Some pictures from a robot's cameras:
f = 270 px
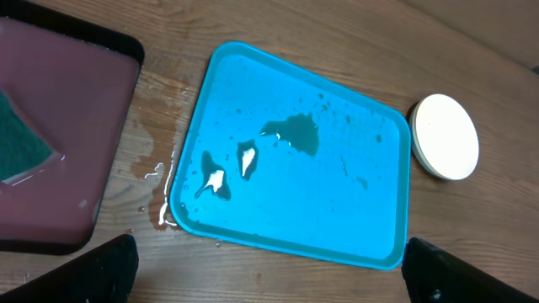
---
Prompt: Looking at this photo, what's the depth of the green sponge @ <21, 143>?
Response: ~28.9 cm.

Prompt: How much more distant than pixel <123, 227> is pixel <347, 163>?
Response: ~14.9 cm.

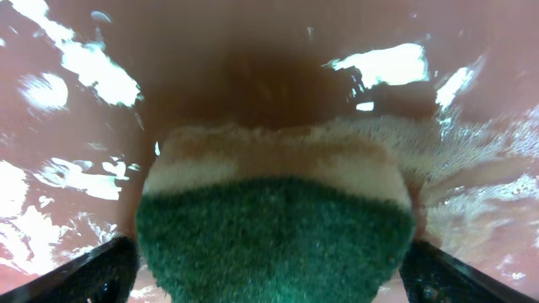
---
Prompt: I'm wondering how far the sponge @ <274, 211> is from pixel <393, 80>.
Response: ~4.1 cm.

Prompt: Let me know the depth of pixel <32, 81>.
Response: ~6.5 cm.

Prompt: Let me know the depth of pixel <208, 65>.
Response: ~6.2 cm.

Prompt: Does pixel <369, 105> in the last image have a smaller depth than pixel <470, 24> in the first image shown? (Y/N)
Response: Y.

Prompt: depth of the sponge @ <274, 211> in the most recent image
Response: ~6.6 cm.

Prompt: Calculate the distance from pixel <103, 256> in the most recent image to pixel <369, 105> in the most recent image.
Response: ~8.3 cm.

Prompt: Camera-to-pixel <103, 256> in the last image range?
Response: ~7.7 cm.

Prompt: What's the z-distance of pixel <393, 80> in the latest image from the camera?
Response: ~6.3 cm.

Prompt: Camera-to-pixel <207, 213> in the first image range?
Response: ~37.8 cm.

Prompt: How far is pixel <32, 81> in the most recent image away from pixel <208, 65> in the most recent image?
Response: ~4.3 cm.

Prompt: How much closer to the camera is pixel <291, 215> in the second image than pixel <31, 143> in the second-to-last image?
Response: 22.7 cm.

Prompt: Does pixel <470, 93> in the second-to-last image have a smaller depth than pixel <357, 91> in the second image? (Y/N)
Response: N.

